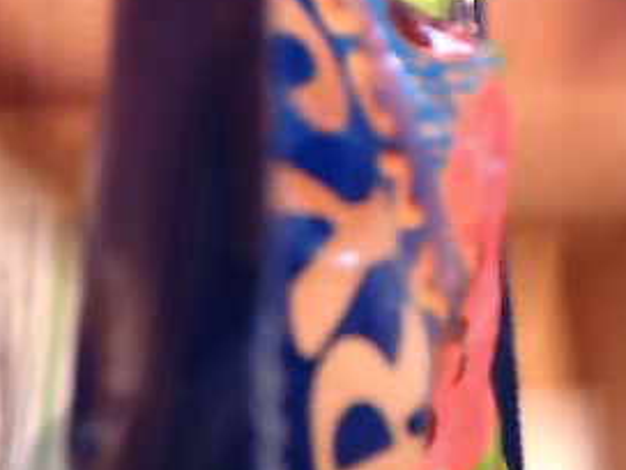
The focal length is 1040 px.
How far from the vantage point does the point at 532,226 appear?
299 mm

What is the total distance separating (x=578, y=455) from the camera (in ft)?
0.93

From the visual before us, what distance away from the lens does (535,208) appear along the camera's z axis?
11.84 inches

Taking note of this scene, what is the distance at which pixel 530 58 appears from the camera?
1.024ft

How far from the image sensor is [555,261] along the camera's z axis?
0.975 ft

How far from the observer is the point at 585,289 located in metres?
0.30
